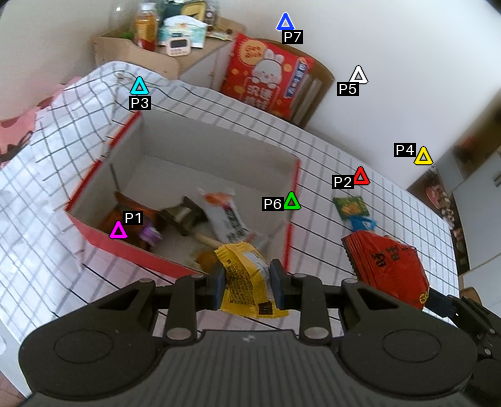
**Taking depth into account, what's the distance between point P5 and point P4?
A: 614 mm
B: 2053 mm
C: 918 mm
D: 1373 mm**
A

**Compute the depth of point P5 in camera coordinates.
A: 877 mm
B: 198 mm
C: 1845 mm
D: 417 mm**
A

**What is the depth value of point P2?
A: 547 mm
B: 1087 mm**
A

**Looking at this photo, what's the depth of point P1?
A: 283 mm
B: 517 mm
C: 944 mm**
A

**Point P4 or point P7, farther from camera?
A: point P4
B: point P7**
A

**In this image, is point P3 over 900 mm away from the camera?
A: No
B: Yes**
A

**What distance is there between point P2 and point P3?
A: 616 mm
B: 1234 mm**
A

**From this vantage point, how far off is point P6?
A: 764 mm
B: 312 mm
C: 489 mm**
B

